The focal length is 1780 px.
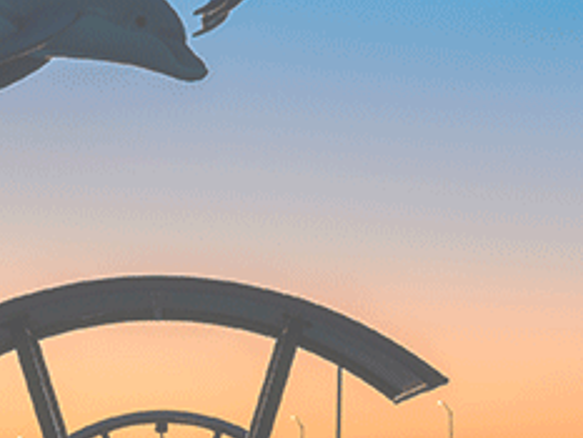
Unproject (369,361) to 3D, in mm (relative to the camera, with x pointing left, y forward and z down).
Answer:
(-744, 17399, 1378)

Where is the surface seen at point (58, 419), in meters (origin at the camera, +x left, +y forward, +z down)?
(2.28, 17.38, 1.96)

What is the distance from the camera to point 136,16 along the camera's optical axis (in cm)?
529

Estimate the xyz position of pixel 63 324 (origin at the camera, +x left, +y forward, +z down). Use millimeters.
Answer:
(2253, 17557, 1044)

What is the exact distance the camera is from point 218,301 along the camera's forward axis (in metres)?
17.2

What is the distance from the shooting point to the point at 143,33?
529 centimetres

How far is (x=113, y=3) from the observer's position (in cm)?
528

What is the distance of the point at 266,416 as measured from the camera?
681 inches

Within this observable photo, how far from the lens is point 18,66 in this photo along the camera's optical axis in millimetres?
5625

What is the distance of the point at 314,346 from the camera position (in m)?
17.5

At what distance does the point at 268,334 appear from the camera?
17.5m

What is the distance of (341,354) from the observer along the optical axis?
17.5m

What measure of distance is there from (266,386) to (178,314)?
1.13m
